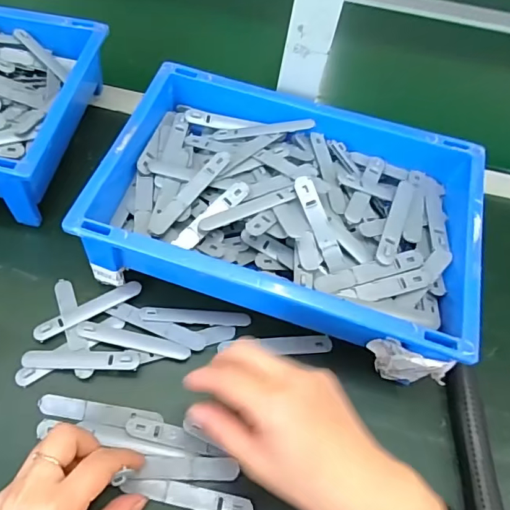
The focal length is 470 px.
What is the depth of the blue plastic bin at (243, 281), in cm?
42.3
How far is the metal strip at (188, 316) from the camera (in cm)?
40.6
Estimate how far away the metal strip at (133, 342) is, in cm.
38.9
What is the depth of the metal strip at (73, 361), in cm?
37.6
